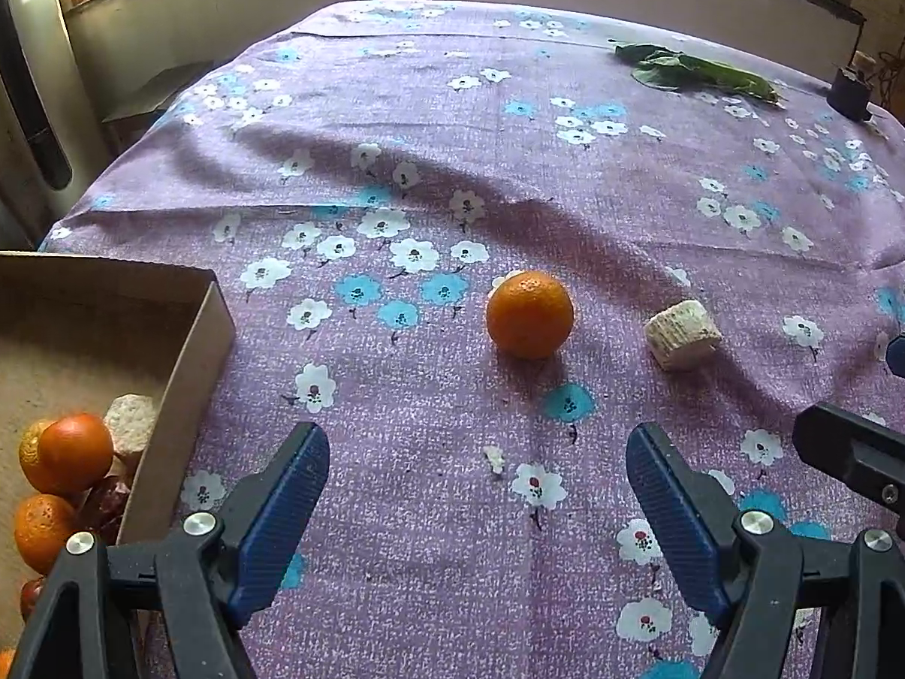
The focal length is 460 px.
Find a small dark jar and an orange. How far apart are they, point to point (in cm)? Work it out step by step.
Small dark jar: pixel (849, 90), depth ≈ 40.8 cm
Orange: pixel (530, 314), depth ≈ 17.7 cm
Gap in the image plane ≈ 54.2 cm
Depth gap = 40.8 − 17.7 = 23.1 cm
Straight-line distance = √(gap in the image plane² + depth gap²) = √(54.2² + 23.1²) = 58.9 cm
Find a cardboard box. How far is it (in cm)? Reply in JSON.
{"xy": [203, 322], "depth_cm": 16.3}
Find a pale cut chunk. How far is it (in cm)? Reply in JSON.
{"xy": [681, 334], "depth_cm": 17.6}
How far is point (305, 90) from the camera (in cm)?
36.5
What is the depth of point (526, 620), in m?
0.13
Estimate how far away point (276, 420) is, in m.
0.17
